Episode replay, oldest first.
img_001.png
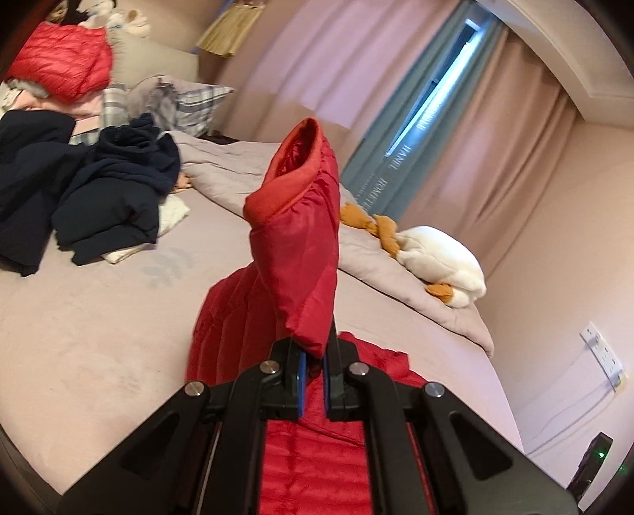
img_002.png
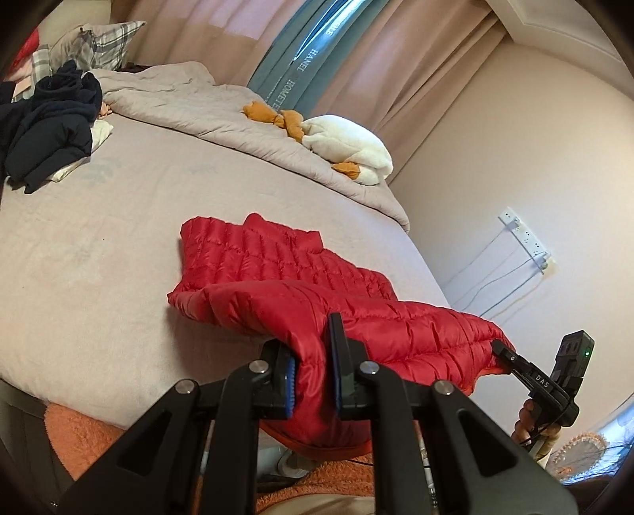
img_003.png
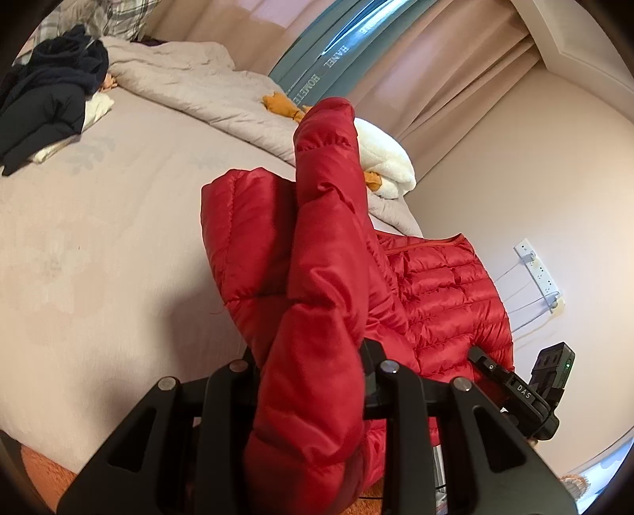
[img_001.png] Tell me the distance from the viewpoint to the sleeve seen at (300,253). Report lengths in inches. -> 3.4 inches
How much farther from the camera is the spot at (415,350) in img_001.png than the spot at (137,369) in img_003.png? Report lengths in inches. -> 17.5 inches
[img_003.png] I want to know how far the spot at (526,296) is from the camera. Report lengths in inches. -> 33.6 inches
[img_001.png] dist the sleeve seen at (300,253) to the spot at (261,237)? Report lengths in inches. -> 0.6 inches
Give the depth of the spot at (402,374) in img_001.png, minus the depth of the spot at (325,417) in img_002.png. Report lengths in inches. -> 15.7 inches
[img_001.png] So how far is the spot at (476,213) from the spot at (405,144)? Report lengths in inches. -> 25.4 inches
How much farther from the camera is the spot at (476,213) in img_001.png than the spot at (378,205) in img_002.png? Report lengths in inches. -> 9.4 inches
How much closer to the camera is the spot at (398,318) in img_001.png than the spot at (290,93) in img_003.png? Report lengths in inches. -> 18.1 inches
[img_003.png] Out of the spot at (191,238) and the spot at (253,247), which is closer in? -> The spot at (253,247)
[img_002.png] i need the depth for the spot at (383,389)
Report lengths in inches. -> 2.6 inches
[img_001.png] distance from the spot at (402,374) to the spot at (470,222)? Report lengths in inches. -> 51.2 inches
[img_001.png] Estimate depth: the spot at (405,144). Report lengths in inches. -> 49.1 inches
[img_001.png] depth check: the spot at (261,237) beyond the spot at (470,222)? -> No
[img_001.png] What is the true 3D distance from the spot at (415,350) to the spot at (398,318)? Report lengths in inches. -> 5.0 inches
